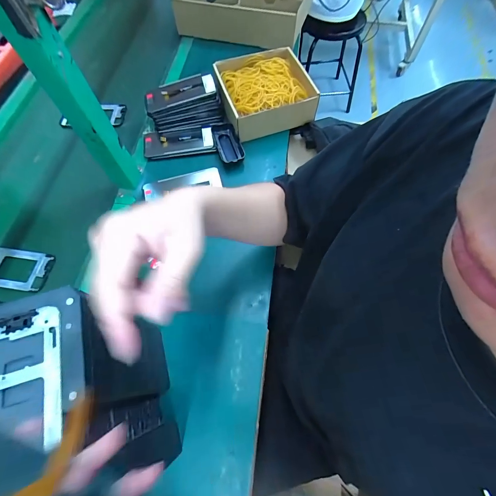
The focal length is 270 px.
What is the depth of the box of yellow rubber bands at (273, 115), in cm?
63.2
